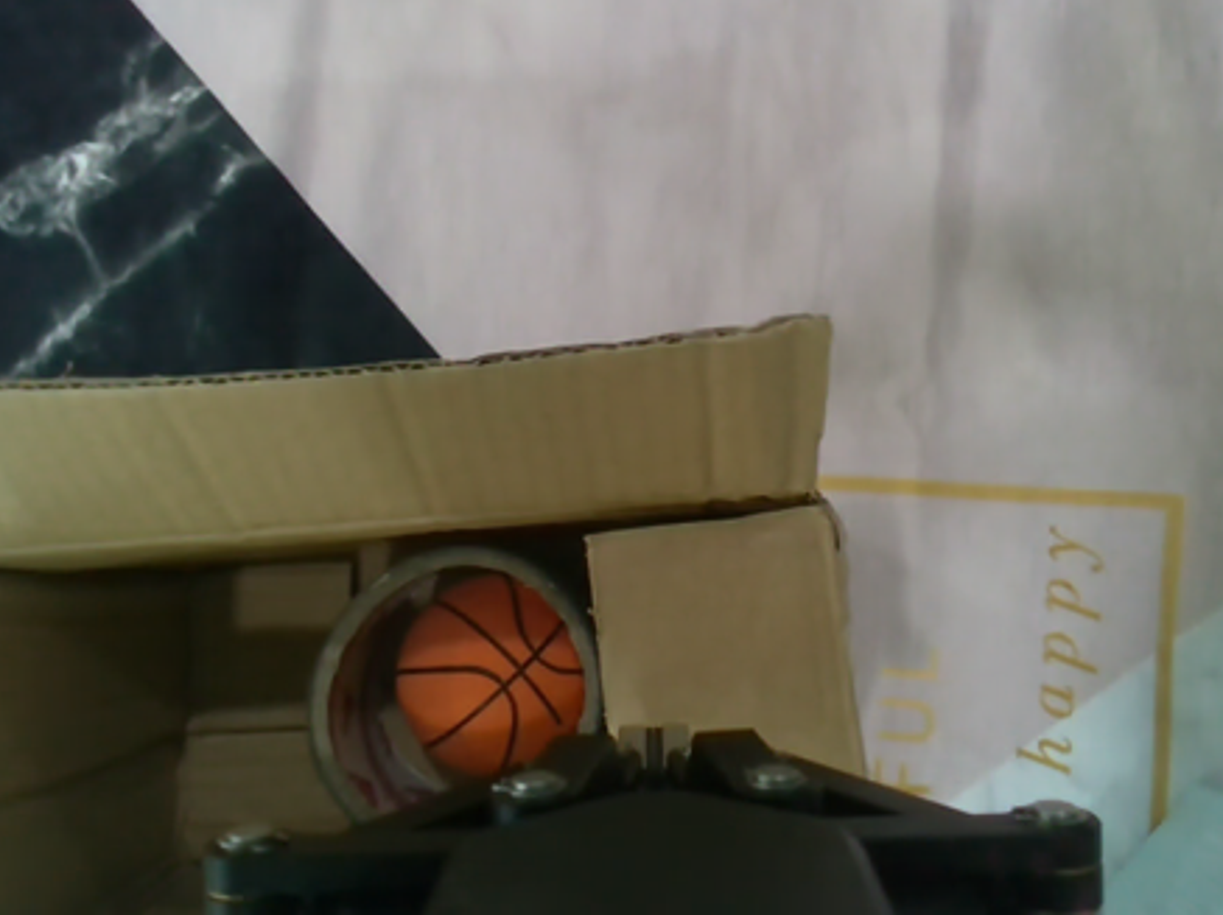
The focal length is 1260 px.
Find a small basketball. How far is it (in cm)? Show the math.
Location: (491, 689)
Opposite edges: (407, 715), (567, 635)
Apparent size = sqrt((567 - 407)^2 + (715 - 635)^2) = 179 px
Actual size: about 5.2 cm
Distance from the camera = focal length * actual size / apparent size = 1260 * 5.2 / 179 = 36.6 cm
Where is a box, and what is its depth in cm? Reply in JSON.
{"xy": [43, 692], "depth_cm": 31.4}
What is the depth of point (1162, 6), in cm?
43.6
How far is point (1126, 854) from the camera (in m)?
0.410
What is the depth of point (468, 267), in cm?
43.4
